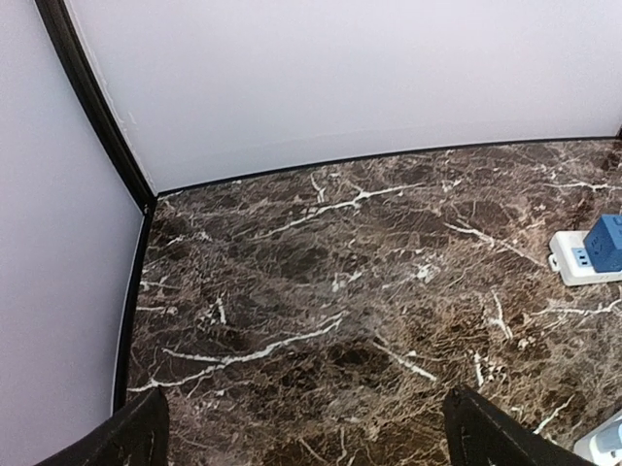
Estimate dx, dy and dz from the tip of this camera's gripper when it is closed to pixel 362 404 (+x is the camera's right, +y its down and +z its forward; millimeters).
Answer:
(60, 127, 227)

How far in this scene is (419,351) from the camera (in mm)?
347

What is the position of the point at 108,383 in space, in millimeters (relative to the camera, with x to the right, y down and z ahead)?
(-266, 205, 371)

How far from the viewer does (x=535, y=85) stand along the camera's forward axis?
1.654 ft

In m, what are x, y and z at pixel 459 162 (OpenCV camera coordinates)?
(0.280, -0.128, 0.545)

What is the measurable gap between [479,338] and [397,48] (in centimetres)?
43.2

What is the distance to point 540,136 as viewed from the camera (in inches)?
23.48

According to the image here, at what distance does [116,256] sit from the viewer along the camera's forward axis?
1.570 feet

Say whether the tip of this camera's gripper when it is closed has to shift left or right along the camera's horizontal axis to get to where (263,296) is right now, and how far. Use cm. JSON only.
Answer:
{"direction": "left", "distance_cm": 5.2}

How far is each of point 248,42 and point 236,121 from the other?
139 mm

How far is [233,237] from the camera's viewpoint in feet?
1.60

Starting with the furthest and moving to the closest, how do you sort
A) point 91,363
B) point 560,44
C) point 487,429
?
point 560,44
point 91,363
point 487,429

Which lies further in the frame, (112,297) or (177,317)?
(112,297)

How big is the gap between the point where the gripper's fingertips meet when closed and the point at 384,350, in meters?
0.29

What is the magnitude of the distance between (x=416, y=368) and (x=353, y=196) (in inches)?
10.95

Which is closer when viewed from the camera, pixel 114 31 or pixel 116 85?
pixel 114 31

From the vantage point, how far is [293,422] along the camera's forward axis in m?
0.31

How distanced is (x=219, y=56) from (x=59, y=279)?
1.240 ft

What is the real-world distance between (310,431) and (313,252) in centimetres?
23.3

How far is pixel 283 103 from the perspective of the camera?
50.9 cm

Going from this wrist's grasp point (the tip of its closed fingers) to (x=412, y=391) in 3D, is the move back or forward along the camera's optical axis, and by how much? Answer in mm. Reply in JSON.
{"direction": "forward", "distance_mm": 226}

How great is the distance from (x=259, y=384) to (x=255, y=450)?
76 mm

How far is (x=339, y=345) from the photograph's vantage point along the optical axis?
1.200 feet

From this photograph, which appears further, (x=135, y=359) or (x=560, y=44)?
(x=560, y=44)

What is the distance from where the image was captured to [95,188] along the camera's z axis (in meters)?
0.45

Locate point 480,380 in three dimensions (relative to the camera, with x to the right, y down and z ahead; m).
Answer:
(0.199, 0.164, 0.313)

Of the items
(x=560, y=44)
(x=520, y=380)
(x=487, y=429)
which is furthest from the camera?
(x=560, y=44)
